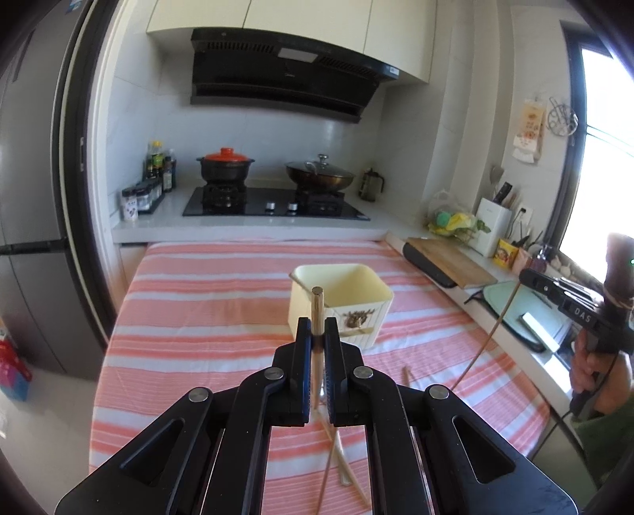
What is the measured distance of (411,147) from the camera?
1.071 m

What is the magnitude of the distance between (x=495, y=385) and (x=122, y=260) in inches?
44.43

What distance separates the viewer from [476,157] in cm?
88.9

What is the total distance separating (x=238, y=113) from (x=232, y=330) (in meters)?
1.086

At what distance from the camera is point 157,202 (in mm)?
824

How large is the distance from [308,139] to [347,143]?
0.241 meters

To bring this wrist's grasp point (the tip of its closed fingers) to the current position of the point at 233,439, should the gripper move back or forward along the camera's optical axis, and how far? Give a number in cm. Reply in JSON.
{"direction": "back", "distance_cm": 8.8}

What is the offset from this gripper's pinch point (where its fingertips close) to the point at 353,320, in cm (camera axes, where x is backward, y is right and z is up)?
(-26.0, 6.3, -6.1)

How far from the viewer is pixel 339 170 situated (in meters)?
1.036

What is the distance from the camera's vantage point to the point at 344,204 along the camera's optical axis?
3.821ft

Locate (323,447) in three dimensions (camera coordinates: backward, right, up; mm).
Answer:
(-271, 12, -260)

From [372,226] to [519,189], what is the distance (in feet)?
2.527

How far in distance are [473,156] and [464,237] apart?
397 mm

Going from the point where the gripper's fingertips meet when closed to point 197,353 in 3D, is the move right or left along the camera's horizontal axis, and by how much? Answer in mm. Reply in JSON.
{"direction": "left", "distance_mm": 204}

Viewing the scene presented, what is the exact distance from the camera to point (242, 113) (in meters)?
1.037

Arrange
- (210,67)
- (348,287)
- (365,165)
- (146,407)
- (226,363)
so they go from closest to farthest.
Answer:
(146,407) → (226,363) → (348,287) → (210,67) → (365,165)

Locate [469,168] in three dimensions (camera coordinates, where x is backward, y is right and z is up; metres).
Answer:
(-0.940, 0.742, 0.451)

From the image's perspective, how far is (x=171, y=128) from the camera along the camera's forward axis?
0.935m

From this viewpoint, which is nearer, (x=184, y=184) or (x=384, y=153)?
(x=184, y=184)

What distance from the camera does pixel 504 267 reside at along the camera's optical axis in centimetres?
86.2

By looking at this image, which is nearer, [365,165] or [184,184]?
[184,184]

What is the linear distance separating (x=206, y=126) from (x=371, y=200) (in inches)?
39.51

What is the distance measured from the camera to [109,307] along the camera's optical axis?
24.85 inches

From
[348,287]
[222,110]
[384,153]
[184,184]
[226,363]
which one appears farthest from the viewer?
[384,153]

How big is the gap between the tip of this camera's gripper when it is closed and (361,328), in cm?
30.6

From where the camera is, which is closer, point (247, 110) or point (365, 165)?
point (247, 110)

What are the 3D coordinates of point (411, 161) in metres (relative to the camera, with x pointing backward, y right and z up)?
(-1.078, 0.482, 0.499)
